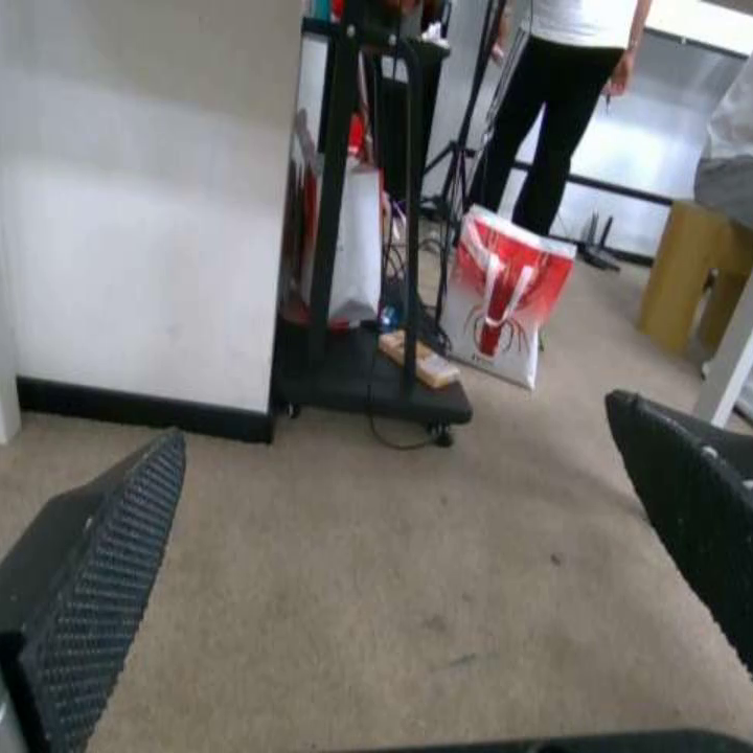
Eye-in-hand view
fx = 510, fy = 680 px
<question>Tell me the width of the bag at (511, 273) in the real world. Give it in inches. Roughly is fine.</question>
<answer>11in</answer>
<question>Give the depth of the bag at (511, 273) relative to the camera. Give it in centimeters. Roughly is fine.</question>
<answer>129cm</answer>
